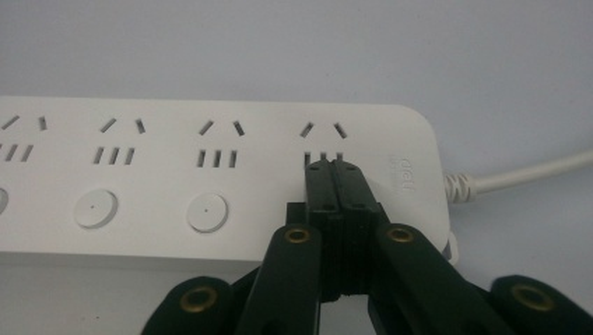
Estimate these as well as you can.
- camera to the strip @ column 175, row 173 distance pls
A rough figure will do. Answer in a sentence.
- In this image, the depth of the strip @ column 175, row 173 is roughly 5 in.
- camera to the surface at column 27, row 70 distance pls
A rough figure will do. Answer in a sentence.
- In this image, the depth of the surface at column 27, row 70 is roughly 7 in.
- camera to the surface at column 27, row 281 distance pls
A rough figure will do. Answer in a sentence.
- In this image, the depth of the surface at column 27, row 281 is roughly 5 in.
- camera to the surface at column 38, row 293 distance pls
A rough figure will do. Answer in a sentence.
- In this image, the depth of the surface at column 38, row 293 is roughly 5 in.
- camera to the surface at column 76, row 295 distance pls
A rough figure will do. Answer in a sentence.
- In this image, the depth of the surface at column 76, row 295 is roughly 5 in.
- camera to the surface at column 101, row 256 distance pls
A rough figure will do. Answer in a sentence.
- In this image, the depth of the surface at column 101, row 256 is roughly 4 in.
